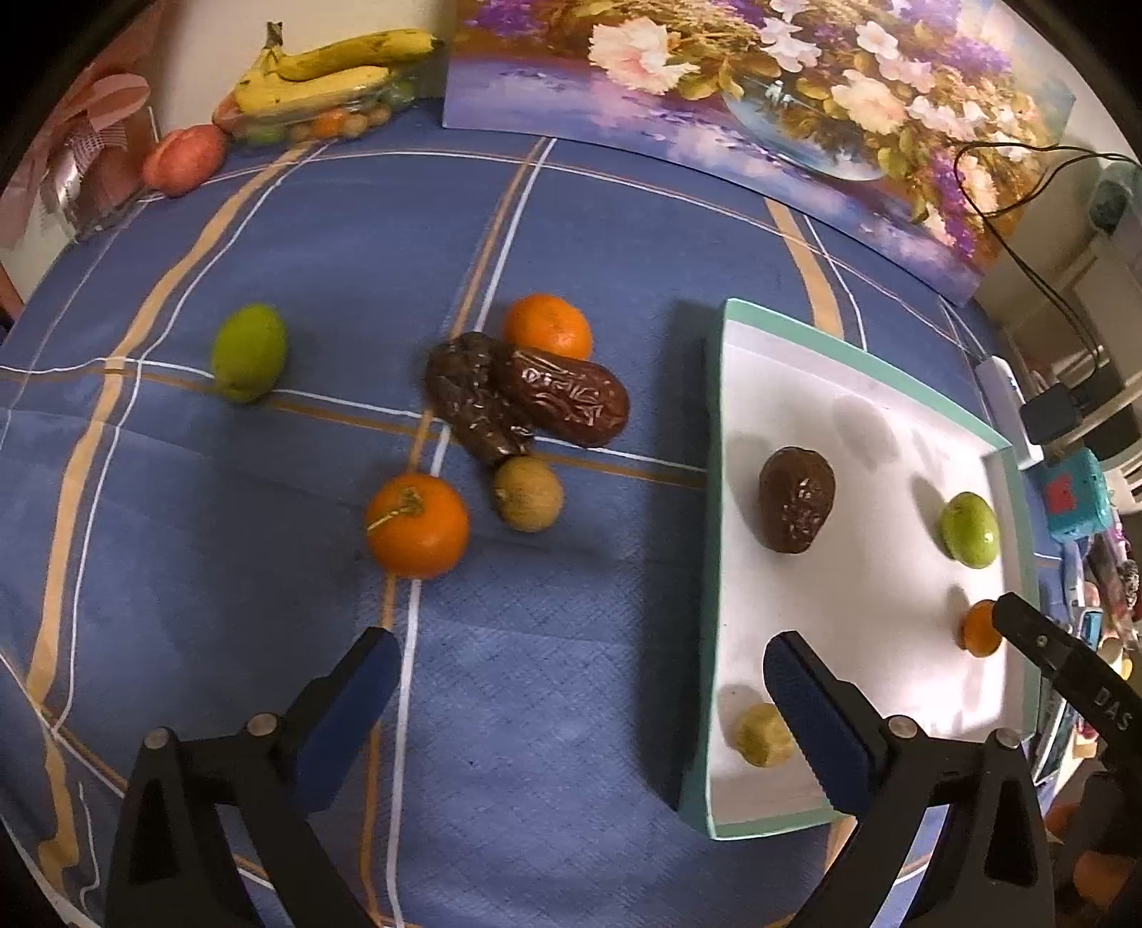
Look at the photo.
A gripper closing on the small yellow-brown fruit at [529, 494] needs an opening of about 23 mm.
